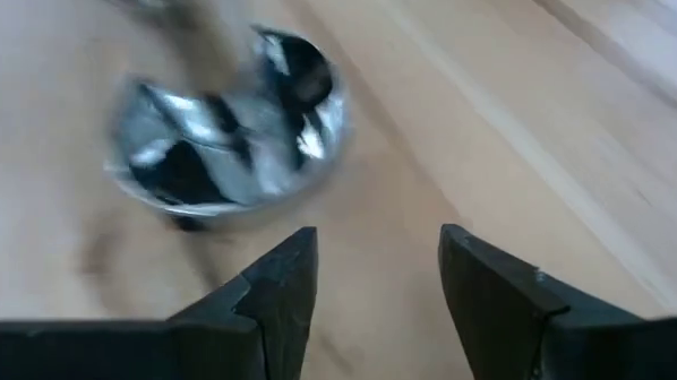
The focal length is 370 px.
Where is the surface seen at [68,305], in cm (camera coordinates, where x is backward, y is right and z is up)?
(-13.4, -9.8, -4.2)

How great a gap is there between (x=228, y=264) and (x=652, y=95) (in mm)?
200

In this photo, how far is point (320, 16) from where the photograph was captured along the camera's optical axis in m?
0.204

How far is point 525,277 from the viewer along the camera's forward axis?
0.071 metres

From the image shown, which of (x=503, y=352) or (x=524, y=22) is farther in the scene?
(x=524, y=22)

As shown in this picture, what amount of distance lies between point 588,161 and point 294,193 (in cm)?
12.2

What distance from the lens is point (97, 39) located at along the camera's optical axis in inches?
8.10

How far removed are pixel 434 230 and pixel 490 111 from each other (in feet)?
0.216

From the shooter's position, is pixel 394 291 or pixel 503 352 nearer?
pixel 503 352

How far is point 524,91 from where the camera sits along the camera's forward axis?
0.169 meters

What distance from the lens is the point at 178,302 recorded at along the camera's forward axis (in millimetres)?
132

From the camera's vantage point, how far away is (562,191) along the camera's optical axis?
14.4 cm

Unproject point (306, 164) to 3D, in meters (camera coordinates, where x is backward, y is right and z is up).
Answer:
(-0.144, -0.013, 0.010)

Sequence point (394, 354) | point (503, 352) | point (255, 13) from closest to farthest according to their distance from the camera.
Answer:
point (503, 352) → point (394, 354) → point (255, 13)

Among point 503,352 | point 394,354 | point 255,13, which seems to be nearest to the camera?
point 503,352

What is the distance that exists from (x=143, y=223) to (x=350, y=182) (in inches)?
3.36

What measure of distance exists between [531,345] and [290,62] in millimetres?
140

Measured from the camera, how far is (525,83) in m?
0.172

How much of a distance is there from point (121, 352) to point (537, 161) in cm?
15.8

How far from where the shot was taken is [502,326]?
72 millimetres

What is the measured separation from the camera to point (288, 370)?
0.073 m

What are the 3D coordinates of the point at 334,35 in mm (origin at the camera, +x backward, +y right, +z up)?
(-196, -2, 83)

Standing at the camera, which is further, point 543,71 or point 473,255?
point 543,71
